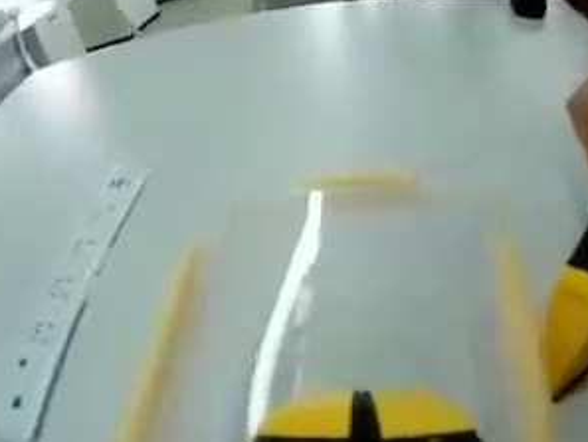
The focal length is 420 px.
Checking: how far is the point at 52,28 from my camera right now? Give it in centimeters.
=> 229.8 centimetres
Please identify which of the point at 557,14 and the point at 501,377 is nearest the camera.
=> The point at 501,377
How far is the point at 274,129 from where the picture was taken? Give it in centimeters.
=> 39.8 centimetres
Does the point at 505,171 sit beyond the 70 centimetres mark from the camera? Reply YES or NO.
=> NO
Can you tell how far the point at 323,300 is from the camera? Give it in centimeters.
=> 25.1 centimetres
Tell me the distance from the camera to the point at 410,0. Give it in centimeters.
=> 62.0 centimetres
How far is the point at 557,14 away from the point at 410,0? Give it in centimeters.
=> 25.2 centimetres
